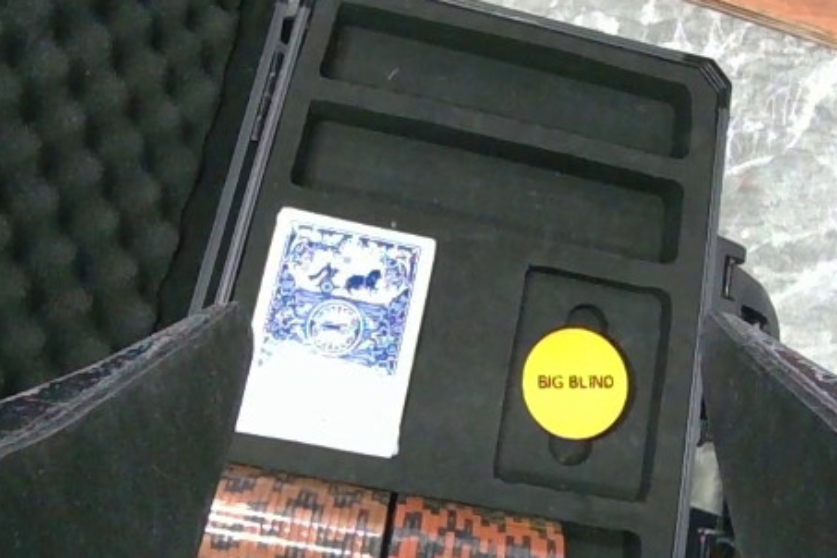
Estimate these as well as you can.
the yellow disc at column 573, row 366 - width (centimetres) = 4.7
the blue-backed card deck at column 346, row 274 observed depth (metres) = 0.326
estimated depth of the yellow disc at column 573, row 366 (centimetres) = 35.3
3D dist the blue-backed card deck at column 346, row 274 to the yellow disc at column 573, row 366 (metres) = 0.108
